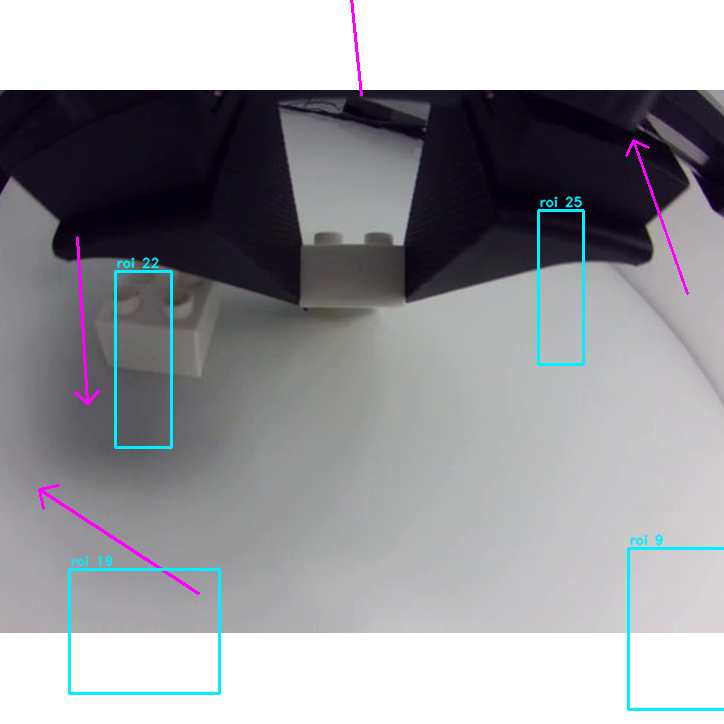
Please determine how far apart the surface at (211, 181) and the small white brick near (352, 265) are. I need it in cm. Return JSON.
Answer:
{"value_cm": 6.7}
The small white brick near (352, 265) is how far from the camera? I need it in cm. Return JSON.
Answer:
{"value_cm": 10.4}
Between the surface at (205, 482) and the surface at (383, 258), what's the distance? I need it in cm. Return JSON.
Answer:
{"value_cm": 8.2}
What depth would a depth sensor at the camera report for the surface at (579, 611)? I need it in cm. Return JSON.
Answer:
{"value_cm": 7.0}
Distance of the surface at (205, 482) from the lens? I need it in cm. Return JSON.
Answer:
{"value_cm": 7.2}
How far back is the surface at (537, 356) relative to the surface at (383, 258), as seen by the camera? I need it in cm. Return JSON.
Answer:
{"value_cm": 5.3}
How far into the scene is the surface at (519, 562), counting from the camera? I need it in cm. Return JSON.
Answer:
{"value_cm": 8.0}
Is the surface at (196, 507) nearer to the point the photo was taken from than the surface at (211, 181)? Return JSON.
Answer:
{"value": false}
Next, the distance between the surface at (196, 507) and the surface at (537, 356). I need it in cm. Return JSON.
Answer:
{"value_cm": 15.9}
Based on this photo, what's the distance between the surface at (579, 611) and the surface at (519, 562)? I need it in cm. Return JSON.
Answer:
{"value_cm": 3.3}
